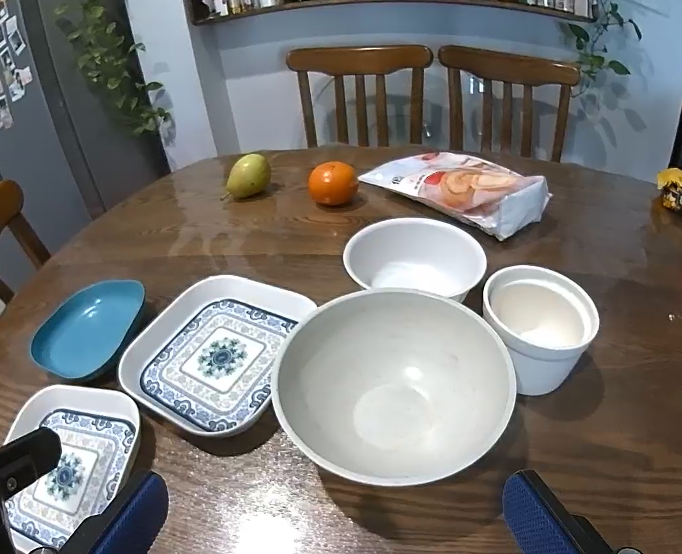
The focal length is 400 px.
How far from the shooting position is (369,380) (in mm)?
289

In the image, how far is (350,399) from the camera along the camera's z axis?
0.279m

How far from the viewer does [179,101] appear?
1.299 meters

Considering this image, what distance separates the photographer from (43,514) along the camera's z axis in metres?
0.217

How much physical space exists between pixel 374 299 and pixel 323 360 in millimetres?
58

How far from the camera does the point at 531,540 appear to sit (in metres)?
0.078

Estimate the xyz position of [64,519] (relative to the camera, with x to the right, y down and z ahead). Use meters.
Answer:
(-0.223, 0.179, 0.217)

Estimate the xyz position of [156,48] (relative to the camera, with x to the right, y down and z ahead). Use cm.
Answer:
(-63.4, -85.0, 115.9)

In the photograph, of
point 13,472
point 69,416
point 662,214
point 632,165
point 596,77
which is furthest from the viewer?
point 632,165

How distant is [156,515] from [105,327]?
0.363 m

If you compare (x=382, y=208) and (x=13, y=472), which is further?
(x=382, y=208)

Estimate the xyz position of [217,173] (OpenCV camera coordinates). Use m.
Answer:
(-0.219, -0.194, 0.688)

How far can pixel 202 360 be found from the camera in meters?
0.320

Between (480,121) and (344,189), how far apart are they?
948 millimetres

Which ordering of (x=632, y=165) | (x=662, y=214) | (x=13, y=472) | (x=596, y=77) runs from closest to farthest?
(x=13, y=472) → (x=662, y=214) → (x=596, y=77) → (x=632, y=165)

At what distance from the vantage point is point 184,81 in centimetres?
124.7

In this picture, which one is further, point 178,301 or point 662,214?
point 662,214

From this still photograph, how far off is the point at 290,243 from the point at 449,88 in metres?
0.924

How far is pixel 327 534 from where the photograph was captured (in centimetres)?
21.1

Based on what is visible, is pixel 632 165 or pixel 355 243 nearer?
pixel 355 243

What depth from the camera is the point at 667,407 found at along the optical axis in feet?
0.834

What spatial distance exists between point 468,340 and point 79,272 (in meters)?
0.526

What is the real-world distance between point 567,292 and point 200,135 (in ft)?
4.680
